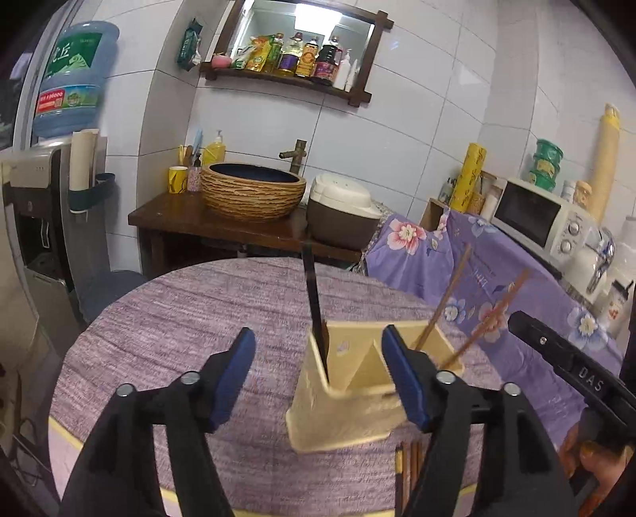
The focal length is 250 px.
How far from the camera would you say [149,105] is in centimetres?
50.6

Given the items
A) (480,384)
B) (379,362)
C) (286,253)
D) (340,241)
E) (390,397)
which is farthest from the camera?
(286,253)

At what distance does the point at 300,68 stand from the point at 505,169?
1.047 meters

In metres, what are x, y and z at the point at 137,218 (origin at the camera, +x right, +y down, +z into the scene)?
(-0.573, -0.154, 0.604)

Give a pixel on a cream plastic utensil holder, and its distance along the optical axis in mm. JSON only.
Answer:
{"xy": [338, 410], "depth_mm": 159}

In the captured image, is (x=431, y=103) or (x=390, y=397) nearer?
(x=390, y=397)

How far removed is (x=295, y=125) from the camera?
0.949m

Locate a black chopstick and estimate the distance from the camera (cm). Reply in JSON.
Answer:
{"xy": [314, 302], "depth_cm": 16.9}

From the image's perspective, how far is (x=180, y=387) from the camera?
0.066 m

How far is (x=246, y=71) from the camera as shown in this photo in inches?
28.29

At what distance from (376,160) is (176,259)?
98.9cm

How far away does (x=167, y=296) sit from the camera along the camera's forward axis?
0.368 meters

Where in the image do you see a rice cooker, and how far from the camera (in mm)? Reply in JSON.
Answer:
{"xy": [342, 211], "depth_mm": 669}

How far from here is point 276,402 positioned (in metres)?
0.272

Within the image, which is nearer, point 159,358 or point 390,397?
point 390,397

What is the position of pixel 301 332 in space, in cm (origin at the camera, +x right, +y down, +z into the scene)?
(-2.8, 10.9, 39.6)

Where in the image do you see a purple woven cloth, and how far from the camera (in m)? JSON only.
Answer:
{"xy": [179, 326], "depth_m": 0.325}

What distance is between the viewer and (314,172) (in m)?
1.075

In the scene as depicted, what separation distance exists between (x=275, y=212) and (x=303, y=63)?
66.3 cm

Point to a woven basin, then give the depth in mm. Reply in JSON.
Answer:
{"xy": [252, 191], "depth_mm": 667}

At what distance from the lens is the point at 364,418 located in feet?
0.603

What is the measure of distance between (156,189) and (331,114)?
80.8 centimetres
